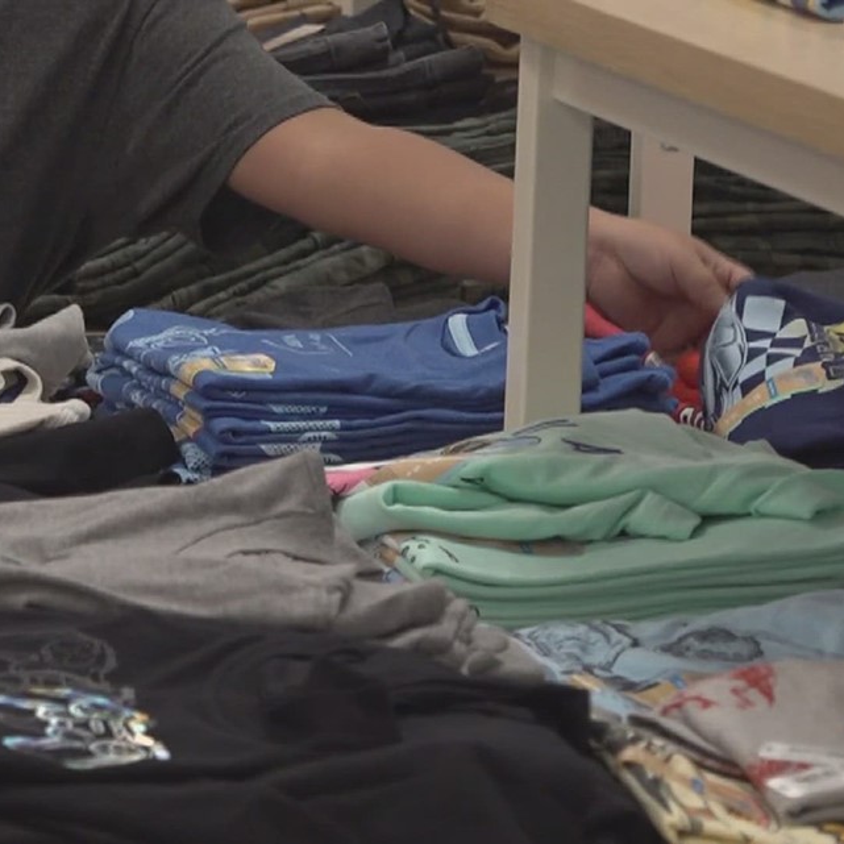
What's nearer the camera in this picture, the folded clothing stack at pixel x=77, y=569 or the folded navy shirt at pixel x=349, y=361?
the folded clothing stack
How far does the camera sit from the teal folded shirt at pixel x=594, y=482? Write numbers in words.
one hundred seventy-one centimetres
How far does the folded navy shirt at pixel x=349, y=361 extend at its longest? Write numbers in words.
thirty-one centimetres
Next, the distance between the wooden table leg at pixel x=548, y=246 and the folded navy shirt at pixel x=349, y=361. Write numbers in words.
nineteen centimetres
